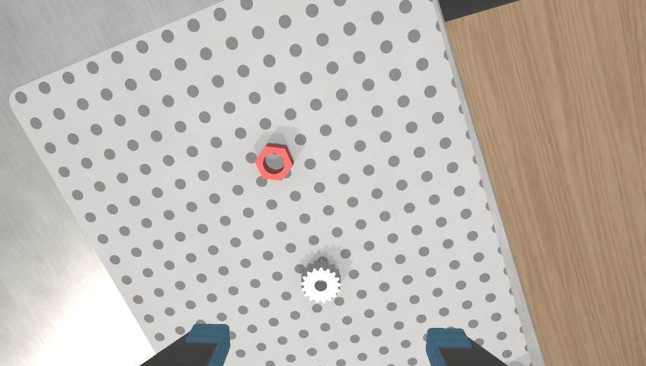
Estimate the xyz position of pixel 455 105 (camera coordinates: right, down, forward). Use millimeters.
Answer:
(101, -59, 313)

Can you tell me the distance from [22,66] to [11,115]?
0.133ft

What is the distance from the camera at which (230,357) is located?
385mm

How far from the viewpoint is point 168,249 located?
0.35 metres

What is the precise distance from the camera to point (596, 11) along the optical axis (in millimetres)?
895

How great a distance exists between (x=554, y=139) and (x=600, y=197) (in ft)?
0.66

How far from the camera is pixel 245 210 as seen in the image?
341 millimetres

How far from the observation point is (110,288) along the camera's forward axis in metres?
0.37

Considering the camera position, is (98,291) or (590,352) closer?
(98,291)

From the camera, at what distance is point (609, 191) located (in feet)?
3.33

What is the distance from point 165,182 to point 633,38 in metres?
1.05

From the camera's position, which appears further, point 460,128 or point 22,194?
point 22,194

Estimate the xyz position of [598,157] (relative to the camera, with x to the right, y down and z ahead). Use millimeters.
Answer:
(665, -62, 990)

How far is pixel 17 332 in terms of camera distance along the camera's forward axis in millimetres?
381

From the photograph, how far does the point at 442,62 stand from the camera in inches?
11.96

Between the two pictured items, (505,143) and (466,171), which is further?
(505,143)

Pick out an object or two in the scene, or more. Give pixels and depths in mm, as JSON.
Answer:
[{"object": "nut", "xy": [269, 171], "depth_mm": 321}, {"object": "gear", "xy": [318, 287], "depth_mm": 351}]

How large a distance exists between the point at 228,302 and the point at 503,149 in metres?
0.83
